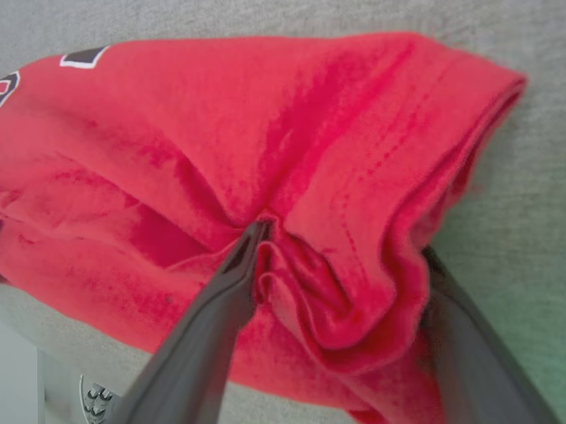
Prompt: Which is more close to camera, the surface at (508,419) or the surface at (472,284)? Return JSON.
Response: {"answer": "surface at (508,419)"}

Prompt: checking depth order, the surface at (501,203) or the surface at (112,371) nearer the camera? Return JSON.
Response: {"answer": "surface at (501,203)"}

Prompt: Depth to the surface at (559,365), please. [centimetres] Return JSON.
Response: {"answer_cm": 6.5}

